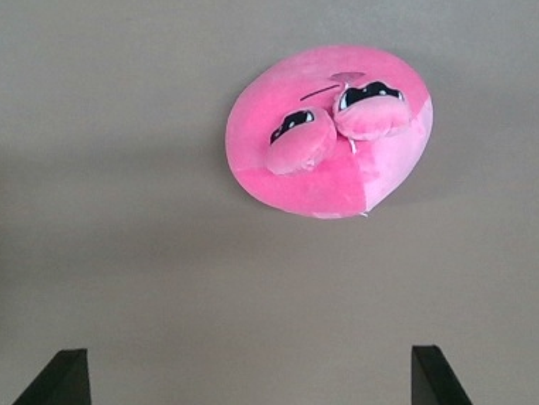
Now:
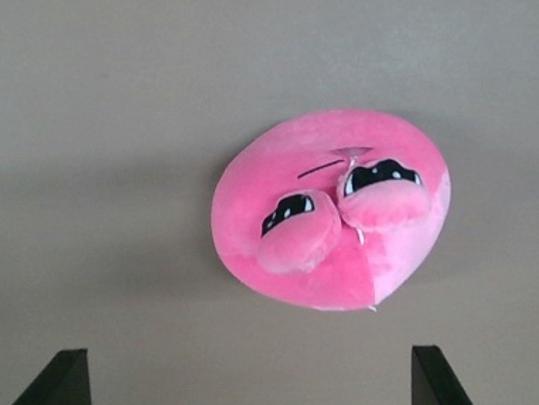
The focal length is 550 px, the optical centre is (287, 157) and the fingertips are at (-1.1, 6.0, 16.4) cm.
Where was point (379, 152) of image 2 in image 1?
[370, 77]
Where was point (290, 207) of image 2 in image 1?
[294, 120]
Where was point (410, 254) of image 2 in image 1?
[396, 165]
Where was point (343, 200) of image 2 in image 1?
[338, 114]
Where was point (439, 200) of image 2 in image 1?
[421, 121]
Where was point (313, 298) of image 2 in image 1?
[313, 204]
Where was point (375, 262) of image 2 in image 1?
[365, 170]
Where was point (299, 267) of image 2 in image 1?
[301, 166]
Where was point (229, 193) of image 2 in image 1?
[241, 116]
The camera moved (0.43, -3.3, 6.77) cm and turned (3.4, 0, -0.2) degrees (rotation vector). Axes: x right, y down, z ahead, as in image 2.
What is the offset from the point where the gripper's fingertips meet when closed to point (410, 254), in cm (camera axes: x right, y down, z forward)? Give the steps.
Match in image 1: (396, 165)
Lens distortion: small
With the camera's turn undone = (396, 165) rotated by (-3.4, 0, 0.2) degrees = (396, 198)
Disparity in y = 198 - 254 = -56 px
Pixels from centre = 198 - 157 = 41 px
Depth = (focal length * move down - pixels from centre * move ahead) / disparity = (550 * (-3.3) - 41 * 6.77) / (-56) = (-1815 - 277.57) / (-56) = -2092.57 / (-56) = 37.4 cm
Right of the camera = (x - centre x) * depth / focal length = (410 - 287) * 37.4 / 550 = 8.4 cm
Down from the camera = (y - centre y) * depth / focal length = (254 - 157) * 37.4 / 550 = 6.6 cm
Offset = (right, down, depth) - fingertips = (8.4, 6.6, 37.4) - (-1.1, 6.0, 16.4) = (9.5, 0.6, 21.0) cm
Between the fingers? no
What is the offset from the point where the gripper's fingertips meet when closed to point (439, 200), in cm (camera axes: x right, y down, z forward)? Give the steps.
Match in image 1: (421, 121)
Lens distortion: small
With the camera's turn undone = (421, 121) rotated by (-3.4, 0, 0.2) degrees = (421, 154)
Disparity in y = 154 - 200 = -46 px
Pixels from centre = 154 - 157 = -3 px
Depth = (focal length * move down - pixels from centre * move ahead) / disparity = (550 * (-3.3) - (-3) * 6.77) / (-46) = (-1815 - (-20.31)) / (-46) = -1794.69 / (-46) = 39.0 cm
Right of the camera = (x - centre x) * depth / focal length = (439 - 287) * 39.0 / 550 = 10.8 cm
Down from the camera = (y - centre y) * depth / focal length = (200 - 157) * 39.0 / 550 = 3.0 cm
Offset = (right, down, depth) - fingertips = (10.8, 3.0, 39.0) - (-1.1, 6.0, 16.4) = (11.9, -3.0, 22.6) cm
Between the fingers? no
